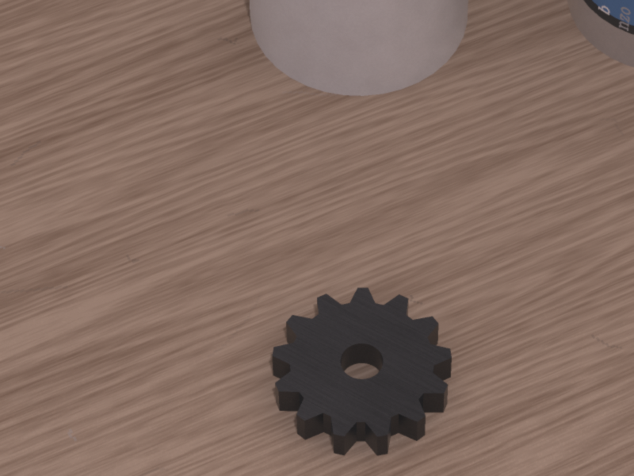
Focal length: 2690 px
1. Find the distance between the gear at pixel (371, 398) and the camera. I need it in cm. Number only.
75.1
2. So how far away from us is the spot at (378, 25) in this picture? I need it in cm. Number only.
80.3
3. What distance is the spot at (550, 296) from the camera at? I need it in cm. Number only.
78.3
